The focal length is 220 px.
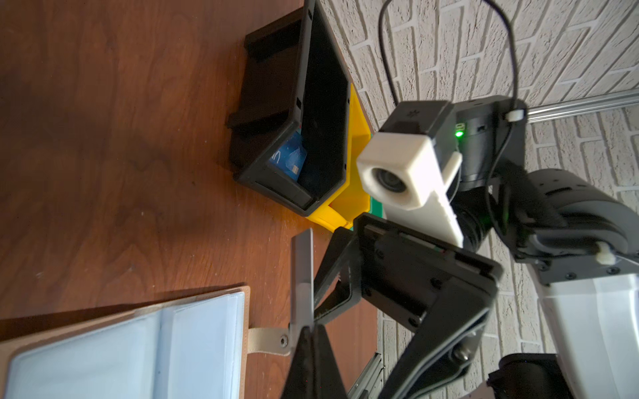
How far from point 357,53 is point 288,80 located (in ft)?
1.529

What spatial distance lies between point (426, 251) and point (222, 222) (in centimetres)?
17.1

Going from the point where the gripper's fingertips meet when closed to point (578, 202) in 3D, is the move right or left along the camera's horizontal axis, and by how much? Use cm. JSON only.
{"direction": "right", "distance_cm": 21.4}

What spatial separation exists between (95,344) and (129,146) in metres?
0.110

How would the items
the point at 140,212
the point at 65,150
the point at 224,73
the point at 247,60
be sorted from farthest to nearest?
the point at 247,60, the point at 224,73, the point at 140,212, the point at 65,150

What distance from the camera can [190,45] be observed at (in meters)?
0.185

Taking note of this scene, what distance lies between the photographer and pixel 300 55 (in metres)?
0.194

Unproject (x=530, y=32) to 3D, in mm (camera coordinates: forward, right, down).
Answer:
(492, 475, -355)

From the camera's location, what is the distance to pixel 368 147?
132mm

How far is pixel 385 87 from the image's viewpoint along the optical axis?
668mm

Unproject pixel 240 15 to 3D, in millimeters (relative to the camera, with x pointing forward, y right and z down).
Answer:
(238, -79, -188)

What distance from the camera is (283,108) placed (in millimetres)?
183

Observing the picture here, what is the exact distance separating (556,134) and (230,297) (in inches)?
39.73

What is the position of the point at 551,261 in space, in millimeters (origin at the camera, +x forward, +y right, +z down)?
(193, 205, 47)

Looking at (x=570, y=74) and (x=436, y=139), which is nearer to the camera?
(x=436, y=139)

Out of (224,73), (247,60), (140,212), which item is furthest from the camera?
(247,60)

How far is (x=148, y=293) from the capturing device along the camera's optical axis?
0.151 meters

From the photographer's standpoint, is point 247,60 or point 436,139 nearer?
point 436,139

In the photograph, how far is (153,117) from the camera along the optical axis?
15.7 cm

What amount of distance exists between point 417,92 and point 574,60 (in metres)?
0.352

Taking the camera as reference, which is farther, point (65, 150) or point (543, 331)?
point (543, 331)

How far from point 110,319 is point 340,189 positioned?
0.225m

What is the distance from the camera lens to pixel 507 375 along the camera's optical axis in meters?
0.293

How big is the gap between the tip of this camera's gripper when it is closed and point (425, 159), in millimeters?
94

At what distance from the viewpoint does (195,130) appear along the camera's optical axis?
0.606ft

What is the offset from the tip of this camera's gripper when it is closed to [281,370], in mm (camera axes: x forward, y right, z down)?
(180, -41, 142)

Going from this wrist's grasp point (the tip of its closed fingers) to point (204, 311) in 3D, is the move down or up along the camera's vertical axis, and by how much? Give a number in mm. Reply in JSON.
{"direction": "down", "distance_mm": 31}
